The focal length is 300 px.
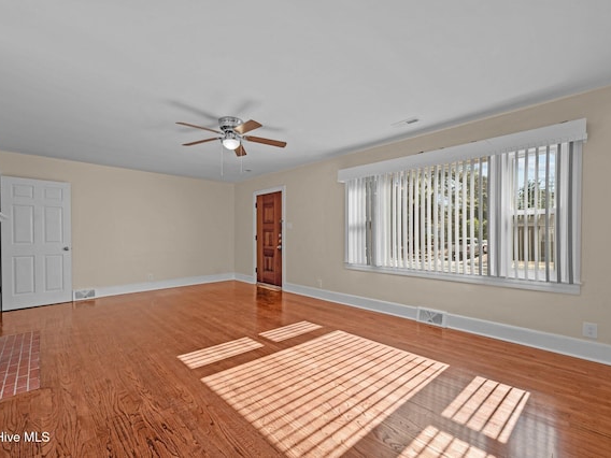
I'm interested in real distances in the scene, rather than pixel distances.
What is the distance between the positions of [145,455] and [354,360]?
1.85m

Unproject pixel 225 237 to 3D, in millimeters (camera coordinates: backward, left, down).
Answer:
(-7666, 2055, 206)

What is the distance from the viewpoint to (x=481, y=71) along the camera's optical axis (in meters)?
2.55

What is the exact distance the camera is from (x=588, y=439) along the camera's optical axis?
185cm

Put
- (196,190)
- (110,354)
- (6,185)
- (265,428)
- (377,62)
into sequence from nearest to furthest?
(265,428)
(377,62)
(110,354)
(6,185)
(196,190)

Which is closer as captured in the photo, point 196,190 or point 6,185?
point 6,185

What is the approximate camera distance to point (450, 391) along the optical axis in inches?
93.2

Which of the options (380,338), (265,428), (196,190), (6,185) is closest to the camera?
(265,428)

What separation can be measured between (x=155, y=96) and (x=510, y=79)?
3.22 meters

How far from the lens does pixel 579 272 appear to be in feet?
9.85

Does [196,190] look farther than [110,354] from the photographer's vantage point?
Yes

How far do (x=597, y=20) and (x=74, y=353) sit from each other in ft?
16.4

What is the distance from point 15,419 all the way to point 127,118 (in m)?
2.93

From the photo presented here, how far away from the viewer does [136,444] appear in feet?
5.64

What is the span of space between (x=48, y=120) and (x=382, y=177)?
14.2 feet

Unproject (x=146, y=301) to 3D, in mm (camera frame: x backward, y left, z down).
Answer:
(-5230, 2792, 1275)

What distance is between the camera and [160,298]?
5.48m

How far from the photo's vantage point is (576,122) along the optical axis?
2958 mm

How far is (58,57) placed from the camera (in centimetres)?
221

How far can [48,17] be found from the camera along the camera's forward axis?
1809 mm

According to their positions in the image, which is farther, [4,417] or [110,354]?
[110,354]

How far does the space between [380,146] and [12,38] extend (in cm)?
413

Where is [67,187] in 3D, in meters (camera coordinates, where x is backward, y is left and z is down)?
(-5.18, 4.19, -0.73)
